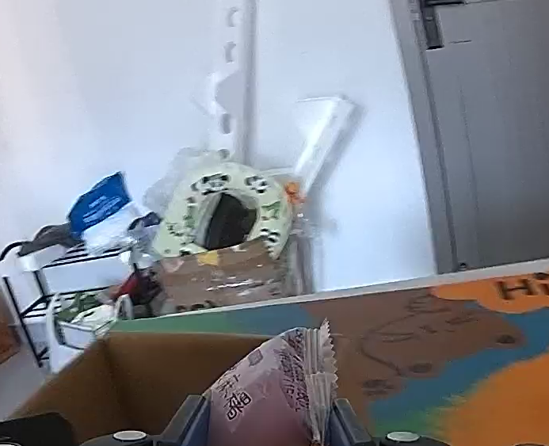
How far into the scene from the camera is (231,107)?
1.837 m

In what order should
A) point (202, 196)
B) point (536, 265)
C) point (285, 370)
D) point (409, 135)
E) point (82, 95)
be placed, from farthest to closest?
point (82, 95)
point (409, 135)
point (202, 196)
point (536, 265)
point (285, 370)

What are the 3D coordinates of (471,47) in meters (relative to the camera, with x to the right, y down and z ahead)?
(0.608, -0.552, 1.712)

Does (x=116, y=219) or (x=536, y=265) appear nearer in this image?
(x=536, y=265)

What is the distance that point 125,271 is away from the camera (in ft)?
6.587

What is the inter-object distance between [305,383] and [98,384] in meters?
0.229

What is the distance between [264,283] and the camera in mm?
1746

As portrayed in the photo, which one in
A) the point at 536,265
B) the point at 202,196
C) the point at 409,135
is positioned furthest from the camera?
the point at 409,135

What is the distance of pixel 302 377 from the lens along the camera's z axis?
0.426ft

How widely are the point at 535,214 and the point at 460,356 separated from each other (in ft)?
5.250

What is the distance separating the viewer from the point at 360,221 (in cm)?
195.2

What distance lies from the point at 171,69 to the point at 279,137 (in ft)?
1.411

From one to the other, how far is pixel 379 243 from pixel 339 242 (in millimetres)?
136

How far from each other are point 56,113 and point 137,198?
446 millimetres

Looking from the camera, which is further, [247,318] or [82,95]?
[82,95]

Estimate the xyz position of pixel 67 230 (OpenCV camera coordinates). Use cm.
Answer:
(-76.1, 2.1, 209.4)

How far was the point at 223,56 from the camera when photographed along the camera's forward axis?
1875 millimetres

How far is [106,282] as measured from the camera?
2066mm

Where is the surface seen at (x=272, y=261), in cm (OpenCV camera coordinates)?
(-0.5, 11.2, 172.4)

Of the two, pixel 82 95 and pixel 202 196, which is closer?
pixel 202 196

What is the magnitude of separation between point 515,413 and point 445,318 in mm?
147

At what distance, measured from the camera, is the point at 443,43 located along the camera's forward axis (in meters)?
1.728

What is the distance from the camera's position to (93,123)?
2.040 metres
